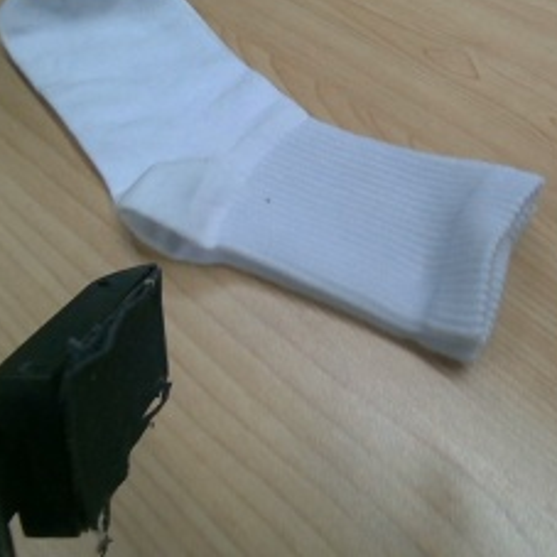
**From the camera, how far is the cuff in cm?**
17.1 cm.

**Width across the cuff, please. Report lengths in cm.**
Looks like 2.2 cm.

